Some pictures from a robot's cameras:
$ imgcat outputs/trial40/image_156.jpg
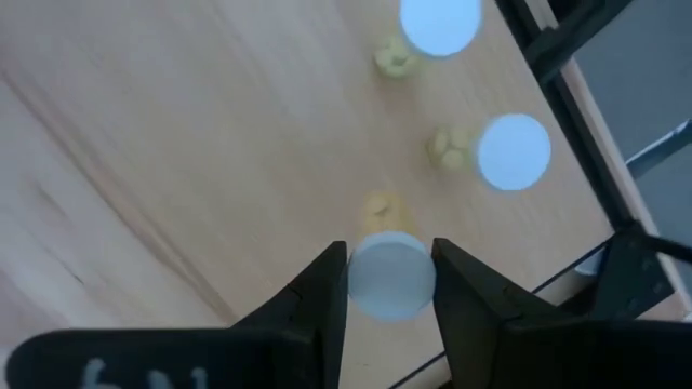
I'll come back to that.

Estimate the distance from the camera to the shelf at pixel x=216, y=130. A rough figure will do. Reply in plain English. Maybe 17 centimetres.
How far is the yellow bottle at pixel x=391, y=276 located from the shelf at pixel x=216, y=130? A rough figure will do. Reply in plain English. About 12 centimetres apart.
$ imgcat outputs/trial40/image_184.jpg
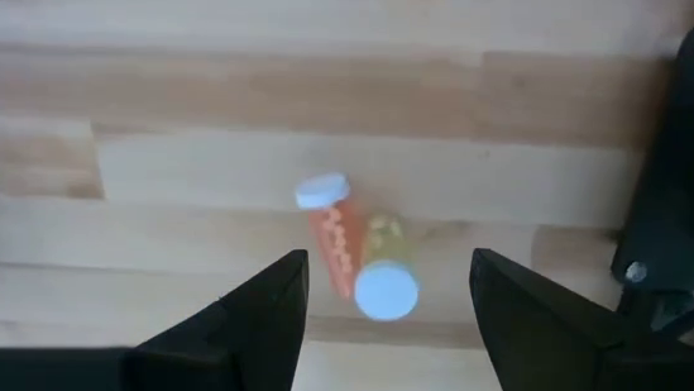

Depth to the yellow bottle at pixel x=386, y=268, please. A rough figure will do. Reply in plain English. Looks like 17 centimetres.
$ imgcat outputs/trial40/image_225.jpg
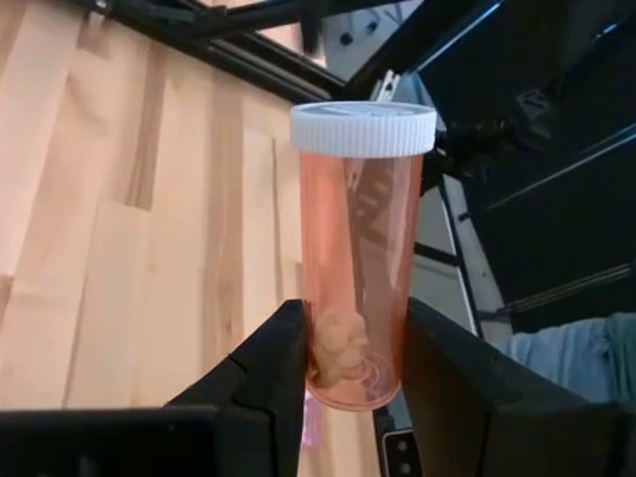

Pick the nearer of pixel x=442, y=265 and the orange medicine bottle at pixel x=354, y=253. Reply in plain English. Going with the orange medicine bottle at pixel x=354, y=253.
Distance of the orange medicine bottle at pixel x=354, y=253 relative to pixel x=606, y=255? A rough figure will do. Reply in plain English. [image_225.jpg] They're about 228 centimetres apart.
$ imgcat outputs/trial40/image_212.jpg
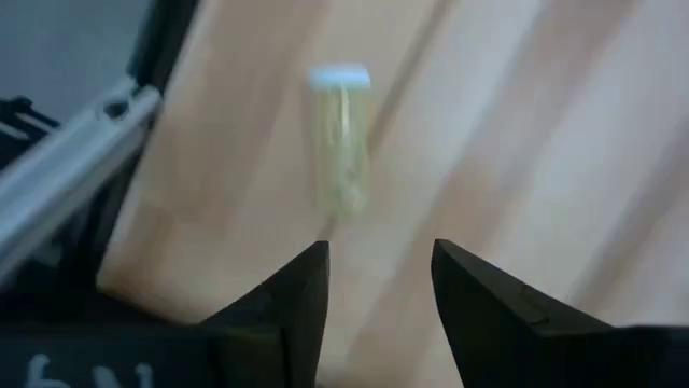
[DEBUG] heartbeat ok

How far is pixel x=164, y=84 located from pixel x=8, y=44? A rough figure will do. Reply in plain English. About 8 centimetres.
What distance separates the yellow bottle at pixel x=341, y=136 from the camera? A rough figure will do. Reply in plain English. Around 17 centimetres.
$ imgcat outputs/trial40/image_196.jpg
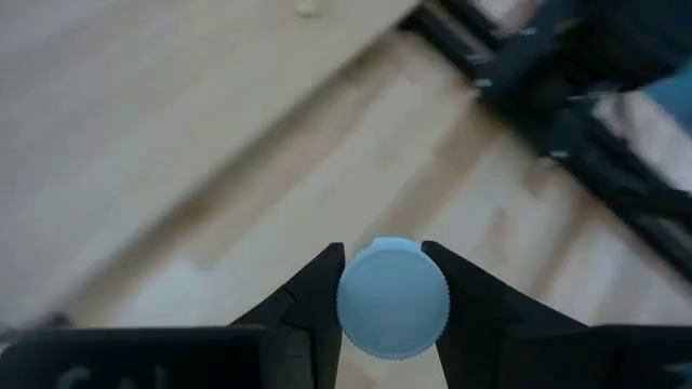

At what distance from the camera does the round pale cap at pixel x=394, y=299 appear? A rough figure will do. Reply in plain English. Estimated at 8 centimetres.
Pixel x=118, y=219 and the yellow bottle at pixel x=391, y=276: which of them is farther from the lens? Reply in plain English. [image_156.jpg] Pixel x=118, y=219 is deeper.
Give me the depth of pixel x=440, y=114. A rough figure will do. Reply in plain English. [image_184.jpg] It's roughly 20 centimetres from the lens.
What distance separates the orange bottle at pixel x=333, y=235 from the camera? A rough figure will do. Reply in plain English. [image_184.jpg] Estimated at 23 centimetres.
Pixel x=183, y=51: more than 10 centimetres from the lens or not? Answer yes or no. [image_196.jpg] Yes
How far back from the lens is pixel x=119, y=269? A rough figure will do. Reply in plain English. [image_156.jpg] 22 centimetres or so.
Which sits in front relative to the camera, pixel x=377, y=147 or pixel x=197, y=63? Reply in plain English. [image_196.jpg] It's pixel x=197, y=63.
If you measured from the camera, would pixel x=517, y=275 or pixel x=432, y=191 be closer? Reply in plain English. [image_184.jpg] Pixel x=517, y=275 is nearer the lens.
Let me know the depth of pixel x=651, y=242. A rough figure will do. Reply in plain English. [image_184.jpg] Roughly 20 centimetres from the viewpoint.
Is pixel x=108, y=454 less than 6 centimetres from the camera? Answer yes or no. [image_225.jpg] Yes
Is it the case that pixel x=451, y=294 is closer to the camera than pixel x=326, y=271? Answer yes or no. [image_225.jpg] No
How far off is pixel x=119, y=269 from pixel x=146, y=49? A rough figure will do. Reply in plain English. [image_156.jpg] Straight line: 14 centimetres.
